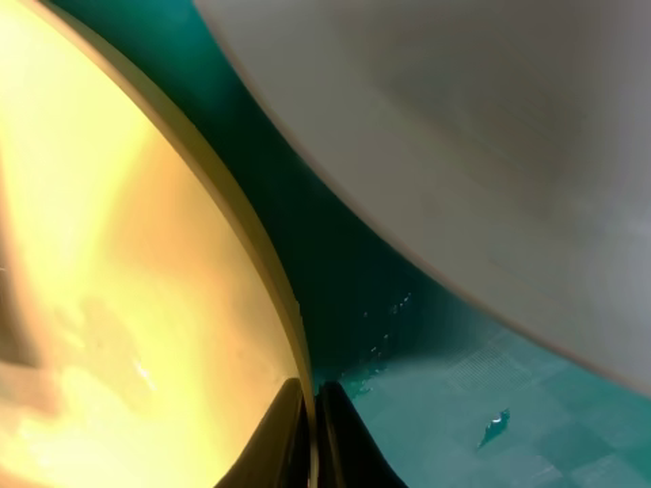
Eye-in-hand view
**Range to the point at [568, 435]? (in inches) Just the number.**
3.8

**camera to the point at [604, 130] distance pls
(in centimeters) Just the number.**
7.0

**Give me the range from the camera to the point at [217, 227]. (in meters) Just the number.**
0.094

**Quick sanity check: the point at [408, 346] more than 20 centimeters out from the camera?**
no

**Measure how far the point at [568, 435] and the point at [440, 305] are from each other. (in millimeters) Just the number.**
42

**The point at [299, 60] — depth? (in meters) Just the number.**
0.076

